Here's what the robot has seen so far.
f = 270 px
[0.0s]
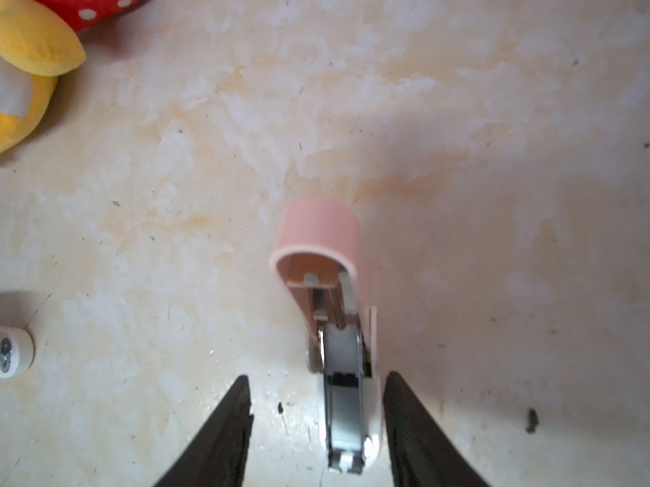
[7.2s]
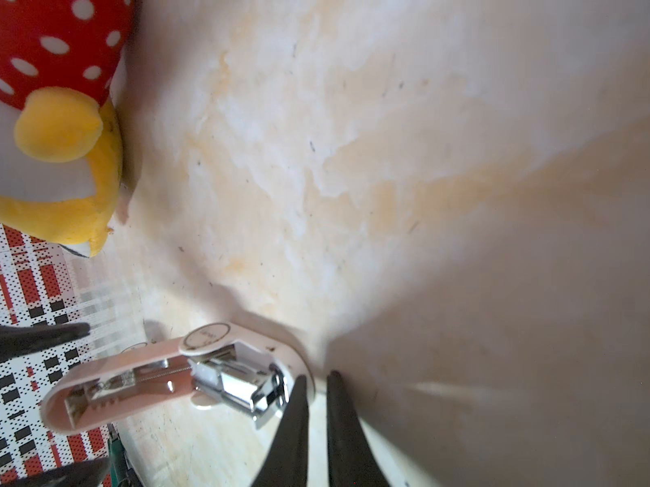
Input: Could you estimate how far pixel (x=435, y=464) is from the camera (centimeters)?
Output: 7.9
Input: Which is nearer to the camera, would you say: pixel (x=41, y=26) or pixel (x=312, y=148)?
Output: pixel (x=312, y=148)
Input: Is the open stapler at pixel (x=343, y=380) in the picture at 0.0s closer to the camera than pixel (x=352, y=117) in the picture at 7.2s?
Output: No
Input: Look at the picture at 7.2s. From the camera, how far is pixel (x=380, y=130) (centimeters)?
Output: 6.8
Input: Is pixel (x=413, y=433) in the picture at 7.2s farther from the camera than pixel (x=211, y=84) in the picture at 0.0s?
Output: No
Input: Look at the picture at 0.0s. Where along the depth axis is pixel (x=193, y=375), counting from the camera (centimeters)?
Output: 14.4
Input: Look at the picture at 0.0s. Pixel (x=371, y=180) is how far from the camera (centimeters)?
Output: 12.6
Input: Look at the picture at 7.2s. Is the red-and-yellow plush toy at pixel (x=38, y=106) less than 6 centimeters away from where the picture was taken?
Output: No
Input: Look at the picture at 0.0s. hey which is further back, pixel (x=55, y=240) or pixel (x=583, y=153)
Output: pixel (x=55, y=240)
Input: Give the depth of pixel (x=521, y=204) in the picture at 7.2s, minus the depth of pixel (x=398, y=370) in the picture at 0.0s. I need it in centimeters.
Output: -6.8
